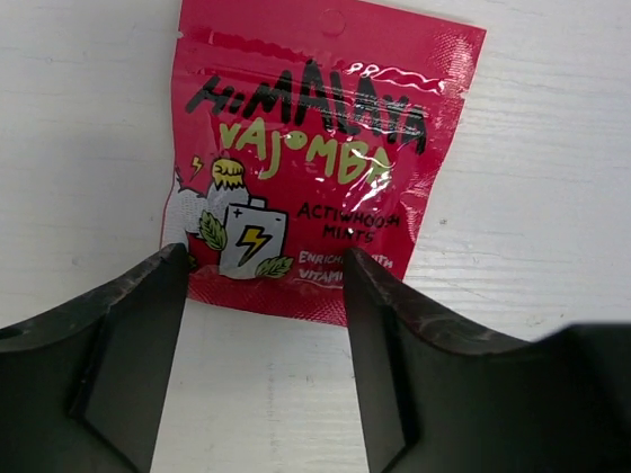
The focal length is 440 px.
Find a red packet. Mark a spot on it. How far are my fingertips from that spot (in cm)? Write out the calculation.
Where the fingertips would meet: pixel (264, 256), depth ≈ 14.9 cm
Red packet: pixel (321, 134), depth ≈ 12.2 cm
Ahead = object depth − fingertip depth = 12.2 − 14.9 = -2.7 cm
Right of the fingertips ≈ 1.7 cm
Down from the fingertips ≈ -3.7 cm
Straight-line distance = √(ahead² + right² + down²) = √((-2.7)² + 1.7² + (-3.7)²) = 4.9 cm
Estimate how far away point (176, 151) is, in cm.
12.9
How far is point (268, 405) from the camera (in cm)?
17.0
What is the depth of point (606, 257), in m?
0.152
